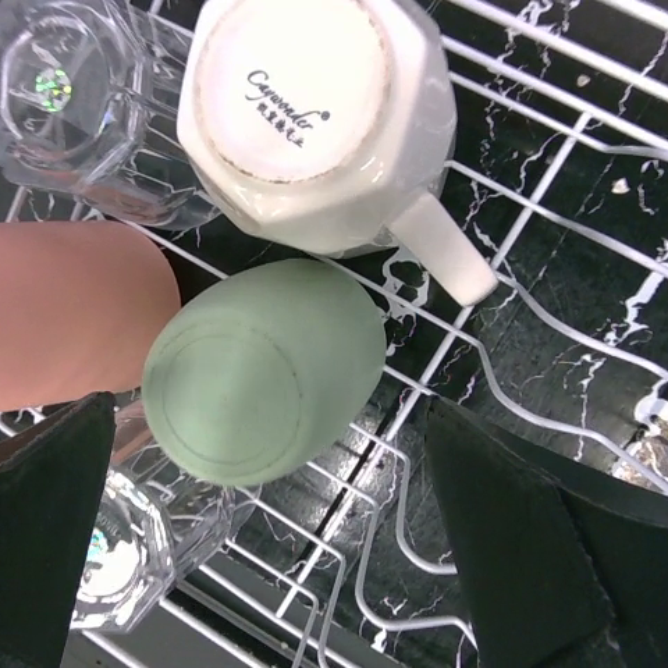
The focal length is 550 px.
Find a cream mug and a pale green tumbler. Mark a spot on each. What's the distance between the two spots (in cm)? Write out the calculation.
Cream mug: pixel (316, 121), depth ≈ 12.8 cm
Pale green tumbler: pixel (260, 372), depth ≈ 14.6 cm
Offset in the image plane ≈ 6.1 cm
Depth offset = 14.6 - 12.8 = 1.8 cm
Straight-line distance = √(offset in the image plane² + depth offset²) = √(6.1² + 1.8²) = 6.4 cm
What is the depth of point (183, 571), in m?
0.202
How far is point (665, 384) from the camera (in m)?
0.240
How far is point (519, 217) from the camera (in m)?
0.221
